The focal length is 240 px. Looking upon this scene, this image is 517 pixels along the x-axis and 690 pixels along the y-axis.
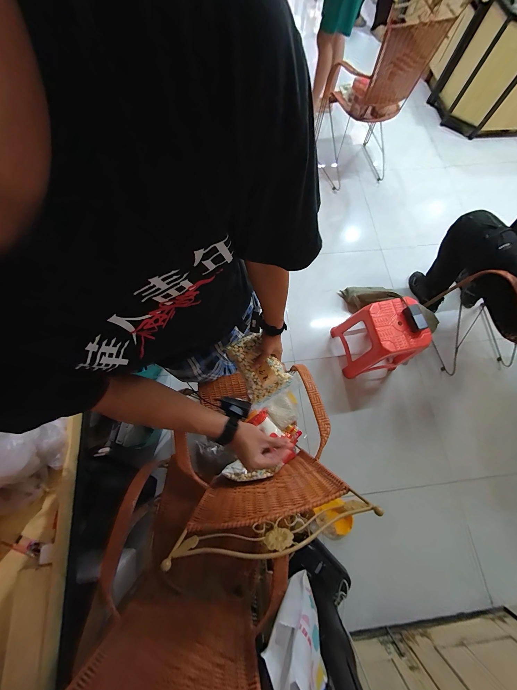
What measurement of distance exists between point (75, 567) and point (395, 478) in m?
1.559

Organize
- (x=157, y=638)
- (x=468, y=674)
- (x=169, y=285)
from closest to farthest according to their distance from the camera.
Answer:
(x=169, y=285) → (x=157, y=638) → (x=468, y=674)

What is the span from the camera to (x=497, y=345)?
1615 mm

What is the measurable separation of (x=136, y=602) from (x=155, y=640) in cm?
18.0

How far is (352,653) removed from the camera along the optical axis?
801 mm

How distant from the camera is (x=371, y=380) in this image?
161.0cm

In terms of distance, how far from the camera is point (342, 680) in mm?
689

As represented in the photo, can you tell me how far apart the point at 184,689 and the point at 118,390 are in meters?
0.691

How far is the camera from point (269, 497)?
0.669 meters

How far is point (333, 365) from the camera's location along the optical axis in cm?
160.8

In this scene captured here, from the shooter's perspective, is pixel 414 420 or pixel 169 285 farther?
pixel 414 420

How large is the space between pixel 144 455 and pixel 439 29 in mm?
2828

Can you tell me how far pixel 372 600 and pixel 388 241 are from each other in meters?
2.304

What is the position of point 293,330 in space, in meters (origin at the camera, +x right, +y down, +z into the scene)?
(0.254, -0.104, 1.735)

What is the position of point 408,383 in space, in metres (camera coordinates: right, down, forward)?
(0.994, 0.254, 1.594)

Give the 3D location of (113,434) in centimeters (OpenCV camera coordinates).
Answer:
(-68.4, 42.5, 113.9)

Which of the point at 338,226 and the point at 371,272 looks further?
the point at 338,226

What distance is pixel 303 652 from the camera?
0.589m

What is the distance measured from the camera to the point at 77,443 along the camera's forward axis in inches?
33.85

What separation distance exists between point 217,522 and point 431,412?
1.501 meters

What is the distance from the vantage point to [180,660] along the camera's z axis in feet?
1.938

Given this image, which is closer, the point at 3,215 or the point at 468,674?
the point at 3,215

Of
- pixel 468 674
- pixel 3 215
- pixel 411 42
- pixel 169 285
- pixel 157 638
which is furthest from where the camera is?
pixel 411 42
